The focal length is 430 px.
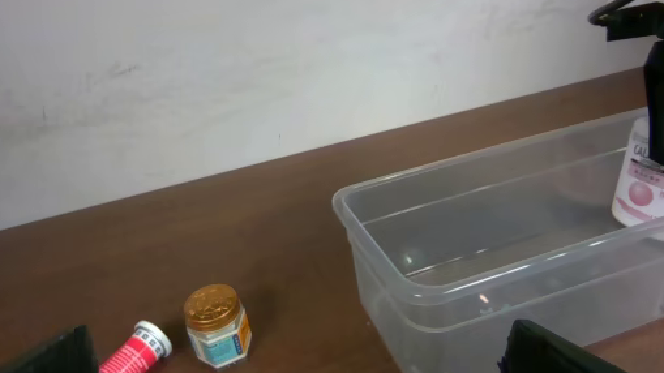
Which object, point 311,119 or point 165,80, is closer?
point 165,80

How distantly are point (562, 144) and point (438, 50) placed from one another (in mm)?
351

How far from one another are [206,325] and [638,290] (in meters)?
0.283

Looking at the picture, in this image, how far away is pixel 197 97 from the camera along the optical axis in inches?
22.53

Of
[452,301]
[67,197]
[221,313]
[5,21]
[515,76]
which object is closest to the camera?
[452,301]

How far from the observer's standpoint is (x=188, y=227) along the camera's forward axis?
0.494 meters

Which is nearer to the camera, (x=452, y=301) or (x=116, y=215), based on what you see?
(x=452, y=301)

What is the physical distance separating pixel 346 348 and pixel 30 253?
0.414 m

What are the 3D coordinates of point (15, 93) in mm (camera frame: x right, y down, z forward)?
(-390, -115, 495)

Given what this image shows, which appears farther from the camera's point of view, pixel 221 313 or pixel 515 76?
pixel 515 76

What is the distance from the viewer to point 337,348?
31.4 cm

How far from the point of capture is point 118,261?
0.449 metres

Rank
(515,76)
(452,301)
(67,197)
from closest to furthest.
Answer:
(452,301)
(67,197)
(515,76)

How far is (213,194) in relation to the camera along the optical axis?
56.4 centimetres

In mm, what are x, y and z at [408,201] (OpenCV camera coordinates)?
(60, 12, 338)

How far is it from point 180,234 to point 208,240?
42 millimetres

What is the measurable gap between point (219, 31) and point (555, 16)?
0.544 metres

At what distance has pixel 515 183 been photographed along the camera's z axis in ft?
1.207

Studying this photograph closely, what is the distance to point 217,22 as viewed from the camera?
54.5cm

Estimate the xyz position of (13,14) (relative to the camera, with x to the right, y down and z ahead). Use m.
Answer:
(-0.368, -0.199, 0.465)

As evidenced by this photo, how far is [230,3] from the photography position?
0.541 metres

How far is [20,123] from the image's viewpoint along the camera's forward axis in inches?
20.04

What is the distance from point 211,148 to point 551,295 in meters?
0.481
